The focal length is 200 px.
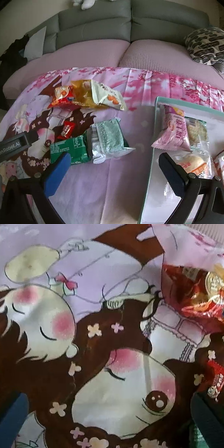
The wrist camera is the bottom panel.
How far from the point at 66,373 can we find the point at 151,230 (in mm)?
240

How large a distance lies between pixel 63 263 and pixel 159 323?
12.3 cm

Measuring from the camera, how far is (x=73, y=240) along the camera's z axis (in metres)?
0.228

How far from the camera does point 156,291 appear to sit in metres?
0.206

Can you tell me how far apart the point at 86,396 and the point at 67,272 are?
130 mm

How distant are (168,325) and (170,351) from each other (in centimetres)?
2.8

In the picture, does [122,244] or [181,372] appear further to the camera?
[122,244]

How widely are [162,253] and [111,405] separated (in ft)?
0.642

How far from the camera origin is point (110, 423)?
5.73 inches

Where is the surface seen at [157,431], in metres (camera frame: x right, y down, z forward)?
(0.038, 0.079, 0.146)

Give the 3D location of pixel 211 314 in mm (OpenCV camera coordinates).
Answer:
(94, -20, 168)

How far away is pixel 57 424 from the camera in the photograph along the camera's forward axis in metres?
0.139

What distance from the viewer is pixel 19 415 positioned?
0.305ft

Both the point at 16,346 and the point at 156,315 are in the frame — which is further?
the point at 156,315

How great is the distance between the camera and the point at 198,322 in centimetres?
19.8

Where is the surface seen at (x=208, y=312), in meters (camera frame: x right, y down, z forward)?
(0.090, -0.022, 0.166)

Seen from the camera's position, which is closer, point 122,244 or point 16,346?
point 16,346

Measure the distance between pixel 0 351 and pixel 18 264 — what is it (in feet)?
0.358

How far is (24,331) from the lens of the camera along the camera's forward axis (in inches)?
6.67

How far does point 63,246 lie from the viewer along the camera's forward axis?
8.64 inches

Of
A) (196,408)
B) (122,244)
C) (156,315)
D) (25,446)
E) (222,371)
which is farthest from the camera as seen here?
(122,244)

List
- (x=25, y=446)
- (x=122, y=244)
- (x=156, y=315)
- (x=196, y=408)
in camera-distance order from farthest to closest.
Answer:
(x=122, y=244) > (x=156, y=315) > (x=25, y=446) > (x=196, y=408)

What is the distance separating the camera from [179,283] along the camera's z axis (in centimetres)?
18.8
